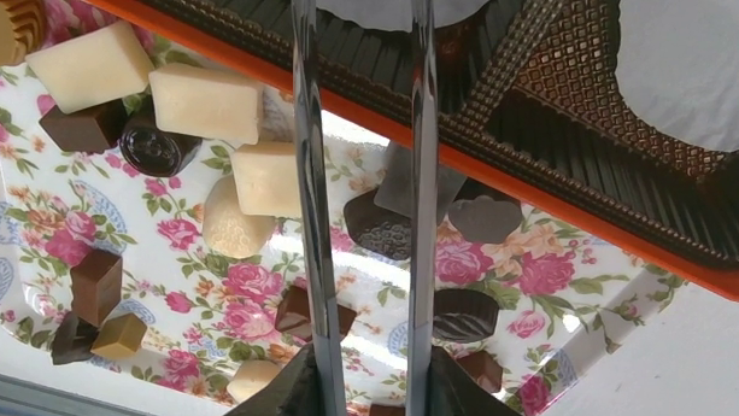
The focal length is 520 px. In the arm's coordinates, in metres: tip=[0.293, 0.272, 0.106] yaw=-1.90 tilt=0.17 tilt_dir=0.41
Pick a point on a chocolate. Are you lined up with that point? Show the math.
Chocolate: pixel (157, 150)
Spot straight below the gripper: (398, 208)
Offset right in the image ≈ -0.090 m
Offset up in the image ≈ 0.020 m
Image right, in the arm's axes = (cos(yaw), sin(yaw)) = (cos(-1.90), sin(-1.90)) = (-0.323, -0.946)
Image up, in the arm's axes = (-sin(yaw), cos(yaw)) = (0.946, -0.323)
Move = offset right × image right + offset up × image up = -0.090 × (-0.323, -0.946) + 0.020 × (0.946, -0.323) = (0.048, 0.079) m
New position = tip + move = (0.293, 0.272) + (0.048, 0.079) = (0.341, 0.351) m
Distance to move = √(0.048² + 0.079²) = 0.092 m
Lined up (within 0.02 m)? 0.092 ≥ 0.02, so no
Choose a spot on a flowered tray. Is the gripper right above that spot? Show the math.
Flowered tray: pixel (54, 203)
Spot straight below the gripper: (398, 208)
Offset right in the image ≈ -0.159 m
Offset up in the image ≈ -0.018 m
Image right, in the arm's axes = (cos(yaw), sin(yaw)) = (cos(-1.90), sin(-1.90)) = (-0.323, -0.946)
Image up, in the arm's axes = (-sin(yaw), cos(yaw)) = (0.946, -0.323)
Move = offset right × image right + offset up × image up = -0.159 × (-0.323, -0.946) + (-0.018) × (0.946, -0.323) = (0.034, 0.156) m
New position = tip + move = (0.293, 0.272) + (0.034, 0.156) = (0.327, 0.428) m
Distance to move = √(0.034² + 0.156²) = 0.160 m
Lined up (within 0.02 m)? 0.160 ≥ 0.02, so no
